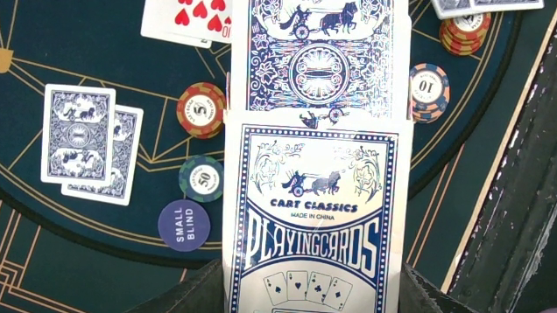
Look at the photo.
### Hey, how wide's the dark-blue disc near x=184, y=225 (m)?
0.047 metres

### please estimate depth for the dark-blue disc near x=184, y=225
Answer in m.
0.338 metres

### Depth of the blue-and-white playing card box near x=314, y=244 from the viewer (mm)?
126 millimetres

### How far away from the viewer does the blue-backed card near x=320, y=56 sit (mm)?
131 millimetres

